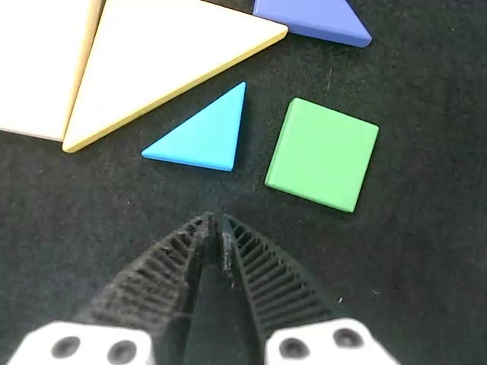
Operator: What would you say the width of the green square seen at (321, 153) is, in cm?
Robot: 3.5 cm
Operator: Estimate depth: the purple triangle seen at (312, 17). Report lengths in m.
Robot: 0.136 m
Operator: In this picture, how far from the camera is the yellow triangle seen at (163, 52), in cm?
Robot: 13.2 cm
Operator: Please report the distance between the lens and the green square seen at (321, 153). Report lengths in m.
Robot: 0.130 m
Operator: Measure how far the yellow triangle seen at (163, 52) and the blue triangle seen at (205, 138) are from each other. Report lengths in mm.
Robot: 37 mm
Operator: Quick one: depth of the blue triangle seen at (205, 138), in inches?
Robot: 5.0 in
